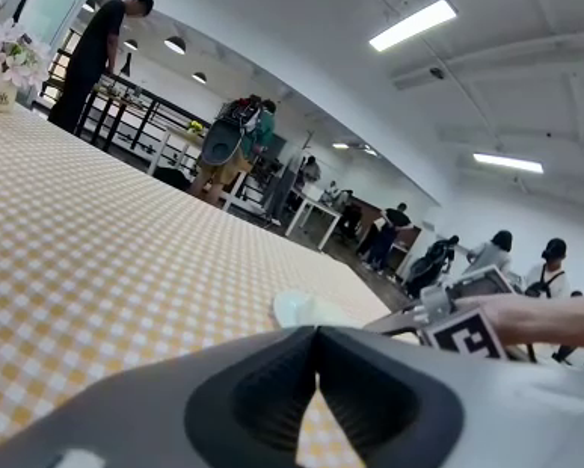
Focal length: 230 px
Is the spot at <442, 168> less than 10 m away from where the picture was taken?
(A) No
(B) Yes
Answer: B
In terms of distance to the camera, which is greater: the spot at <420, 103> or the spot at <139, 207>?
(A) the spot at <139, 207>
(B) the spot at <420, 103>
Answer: B
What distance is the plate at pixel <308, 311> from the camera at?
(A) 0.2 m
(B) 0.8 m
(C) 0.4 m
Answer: C
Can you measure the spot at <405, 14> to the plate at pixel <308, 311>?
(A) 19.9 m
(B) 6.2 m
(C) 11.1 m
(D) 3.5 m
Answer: D
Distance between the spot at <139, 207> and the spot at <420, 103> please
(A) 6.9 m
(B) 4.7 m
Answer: B
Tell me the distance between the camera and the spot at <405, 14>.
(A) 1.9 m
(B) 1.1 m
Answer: A
